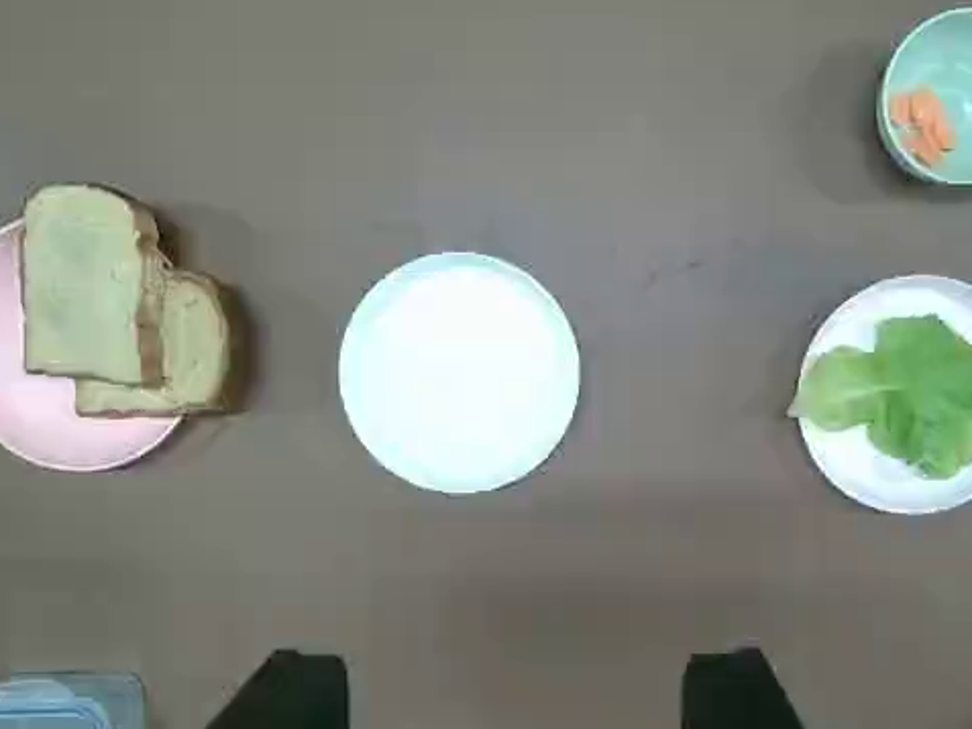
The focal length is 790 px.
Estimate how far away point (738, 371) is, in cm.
62.0
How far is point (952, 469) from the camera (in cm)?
60.2
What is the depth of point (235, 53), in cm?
60.2
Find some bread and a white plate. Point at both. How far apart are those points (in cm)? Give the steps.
Bread: pixel (96, 267), depth ≈ 56.8 cm
White plate: pixel (457, 359), depth ≈ 61.5 cm
Difference in the image plane ≈ 26.4 cm
Depth difference = 61.5 − 56.8 = 4.7 cm
Distance = √(difference in the image plane² + depth difference²) = √(26.4² + 4.7²) = 26.8 cm
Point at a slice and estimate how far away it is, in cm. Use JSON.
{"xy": [194, 328], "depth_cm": 57.2}
